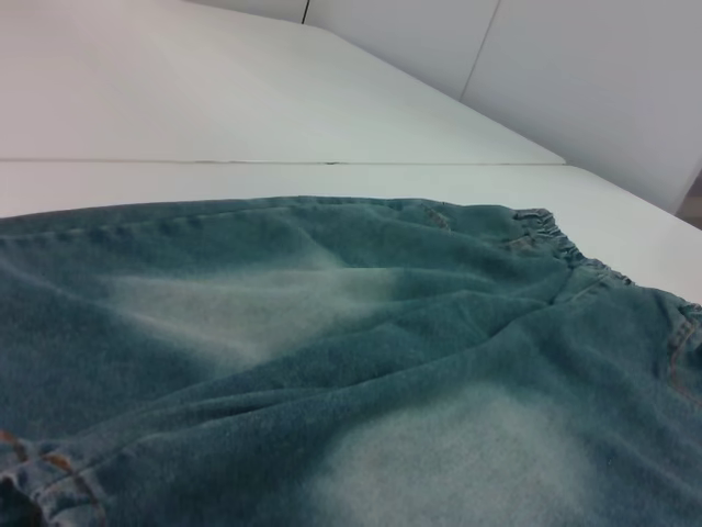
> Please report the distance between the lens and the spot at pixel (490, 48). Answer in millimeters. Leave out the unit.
1085
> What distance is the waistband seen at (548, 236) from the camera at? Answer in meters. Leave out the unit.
0.558
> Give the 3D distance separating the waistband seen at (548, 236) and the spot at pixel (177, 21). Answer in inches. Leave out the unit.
26.3
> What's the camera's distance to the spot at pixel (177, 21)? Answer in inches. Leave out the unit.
38.1
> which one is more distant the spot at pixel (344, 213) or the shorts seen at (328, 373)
spot at pixel (344, 213)
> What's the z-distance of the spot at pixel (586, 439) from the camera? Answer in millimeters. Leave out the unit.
345
